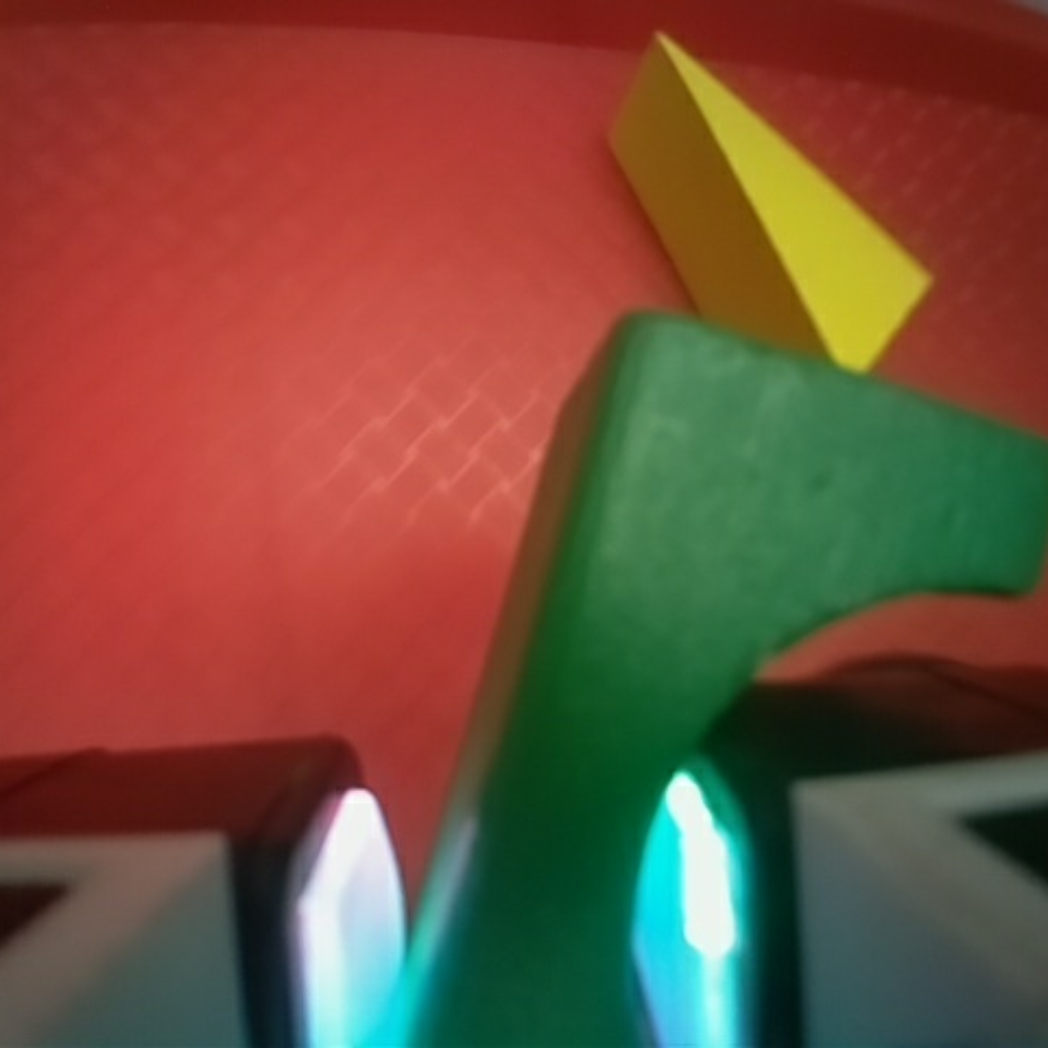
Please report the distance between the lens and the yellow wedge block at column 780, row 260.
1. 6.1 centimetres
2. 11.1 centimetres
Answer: 2. 11.1 centimetres
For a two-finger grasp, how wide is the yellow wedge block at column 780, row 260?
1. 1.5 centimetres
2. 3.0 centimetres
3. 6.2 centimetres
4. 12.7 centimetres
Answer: 2. 3.0 centimetres
